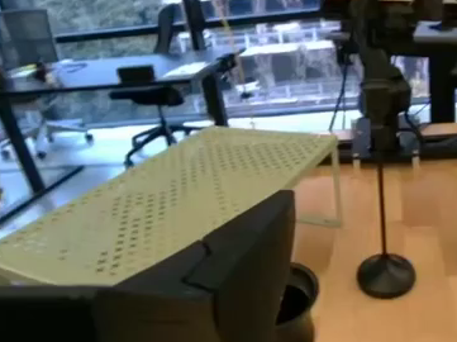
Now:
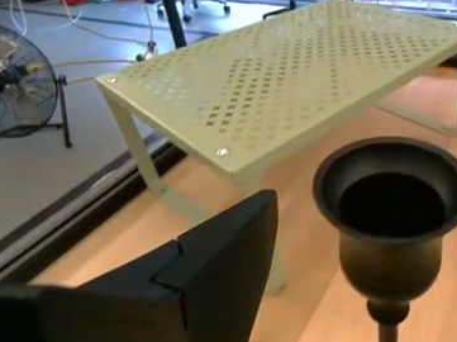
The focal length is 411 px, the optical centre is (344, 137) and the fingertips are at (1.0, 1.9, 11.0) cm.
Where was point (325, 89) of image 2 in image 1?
[214, 215]
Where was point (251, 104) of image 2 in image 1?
[137, 243]
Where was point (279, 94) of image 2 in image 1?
[163, 227]
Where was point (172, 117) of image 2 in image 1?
[60, 273]
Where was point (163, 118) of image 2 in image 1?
[51, 276]
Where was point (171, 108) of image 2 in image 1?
[57, 264]
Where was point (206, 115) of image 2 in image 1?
[95, 263]
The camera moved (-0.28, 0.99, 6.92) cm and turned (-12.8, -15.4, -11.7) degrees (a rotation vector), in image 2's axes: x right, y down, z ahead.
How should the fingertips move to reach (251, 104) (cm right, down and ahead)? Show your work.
In image 1: (137, 243)
Lens distortion: small, but the shift is too small to rely on once the turn is undone
Depth by eye: about 32.1 cm
Right of the camera = (x - centre x) * depth / focal length = (251 - 344) * 32.1 / 411 = -7.3 cm
Down from the camera = (y - centre y) * depth / focal length = (104 - 137) * 32.1 / 411 = -2.6 cm
Offset = (right, down, depth) - fingertips = (-7.3, -2.6, 32.1) - (1.0, 1.9, 11.0) = (-8.3, -4.5, 21.1) cm
Between the fingers? no
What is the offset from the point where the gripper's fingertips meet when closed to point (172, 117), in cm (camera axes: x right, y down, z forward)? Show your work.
In image 1: (60, 273)
Lens distortion: small, but the shift is too small to rely on once the turn is undone
Depth by eye: about 30.9 cm
Right of the camera = (x - centre x) * depth / focal length = (172 - 344) * 30.9 / 411 = -12.9 cm
Down from the camera = (y - centre y) * depth / focal length = (117 - 137) * 30.9 / 411 = -1.5 cm
Offset = (right, down, depth) - fingertips = (-12.9, -1.5, 30.9) - (1.0, 1.9, 11.0) = (-13.9, -3.4, 19.9) cm
Between the fingers? no
